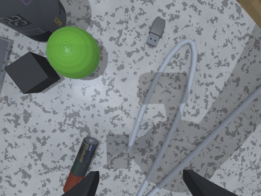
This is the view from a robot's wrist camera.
### For alignment with the ball, is a left correction of the hand required? Write 1 for yes and 0 for no.
1

### From the wrist camera's point of view, how high or low is the ball relative to the gripper's aim? A rough figure will do.
10 centimeters up.

### How far in front of the end effector tip, along its axis, is the battery? A rough figure will do.
5 centimeters.

### how far sideways is the cube from the tool tip
A rough figure will do.
10 centimeters left.

### Where does the battery sit laterally compared with the fingertips? A rough figure will do.
6 centimeters left.

### In the end effector's frame, what's the up/down move from the current aim to the cube? A rough figure will do.
8 centimeters up.

